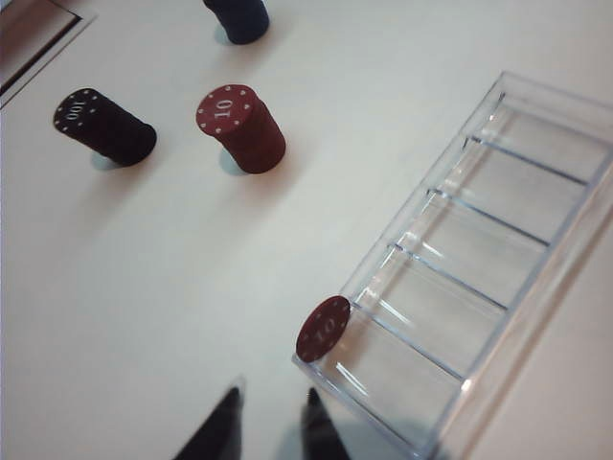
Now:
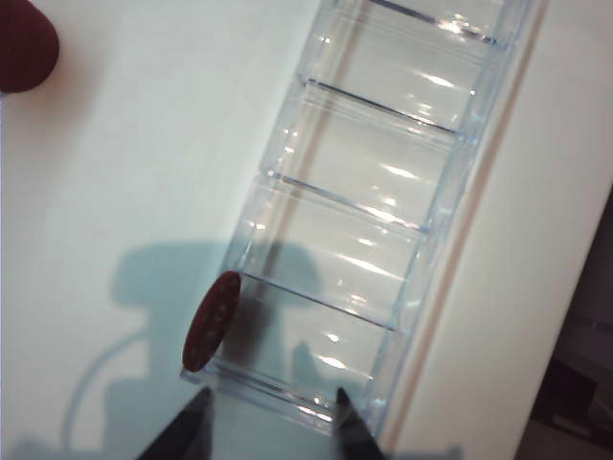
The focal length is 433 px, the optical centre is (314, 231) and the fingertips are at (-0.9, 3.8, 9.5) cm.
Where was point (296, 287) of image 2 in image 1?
[394, 329]
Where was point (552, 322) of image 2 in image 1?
out of view
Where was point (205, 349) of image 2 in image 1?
[313, 347]
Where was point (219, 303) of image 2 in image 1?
[331, 313]
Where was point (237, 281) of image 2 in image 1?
[347, 307]
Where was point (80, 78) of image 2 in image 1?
[290, 172]
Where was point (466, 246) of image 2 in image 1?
[544, 334]
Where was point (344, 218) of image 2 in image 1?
[440, 290]
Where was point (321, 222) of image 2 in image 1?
[422, 288]
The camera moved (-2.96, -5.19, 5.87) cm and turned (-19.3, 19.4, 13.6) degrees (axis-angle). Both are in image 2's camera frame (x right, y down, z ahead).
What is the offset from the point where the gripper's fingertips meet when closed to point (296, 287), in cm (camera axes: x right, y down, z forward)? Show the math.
Same point in image 1: (394, 329)
Lens distortion: small
With the camera's turn undone = (394, 329) rotated by (19.3, -19.4, -13.6) degrees = (249, 177)
Shift in y = 177 − 287 = -110 px
Pixels from centre = 177 − 231 = -54 px
Depth = (focal length × move down − pixels from centre × move ahead) / shift = (433 × (-5.19) − (-54) × 5.87) / (-110) = (-2247.27 − (-316.98)) / (-110) = -1930.29 / (-110) = 17.5 cm
Right of the camera = (x − centre x) × depth / focal length = (296 − 314) × 17.5 / 433 = -0.7 cm
Down from the camera = (y − centre y) × depth / focal length = (287 − 231) × 17.5 / 433 = 2.3 cm
Offset = (right, down, depth) − fingertips = (-0.7, 2.3, 17.5) − (-0.9, 3.8, 9.5) = (0.2, -1.5, 8.0) cm
If I closed now, would that point be between the fingertips? no
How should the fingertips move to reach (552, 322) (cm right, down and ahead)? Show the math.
Same point in image 1: out of view, so can't triangulate
Estimated depth ≈ 18.0 cm
Right of the camera = (x − centre x) × depth / focal length = (552 − 314) × 18.0 / 433 = 9.9 cm
Down from the camera = (y − centre y) × depth / focal length = (322 − 231) × 18.0 / 433 = 3.8 cm
Offset = (right, down, depth) − fingertips = (9.9, 3.8, 18.0) − (-0.9, 3.8, 9.5) = (10.8, 0.0, 8.5) cm
If I closed now, would that point be between the fingertips? no
